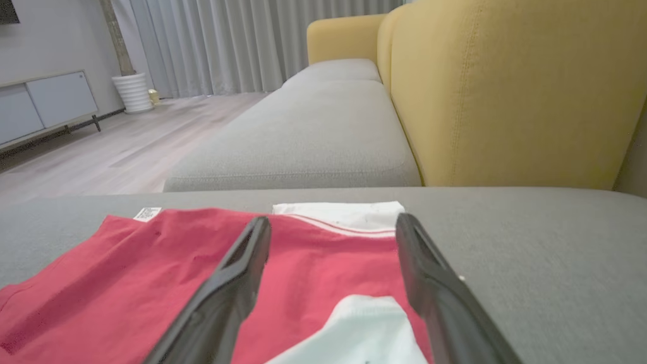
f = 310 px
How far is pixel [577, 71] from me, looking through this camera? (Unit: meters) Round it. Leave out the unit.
0.44

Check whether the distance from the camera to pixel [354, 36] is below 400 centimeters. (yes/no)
yes

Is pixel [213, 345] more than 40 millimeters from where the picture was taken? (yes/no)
yes

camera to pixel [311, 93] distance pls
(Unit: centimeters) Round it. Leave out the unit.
120

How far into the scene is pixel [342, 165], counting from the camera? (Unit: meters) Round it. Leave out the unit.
0.63

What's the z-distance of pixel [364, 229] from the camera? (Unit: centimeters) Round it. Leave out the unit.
32

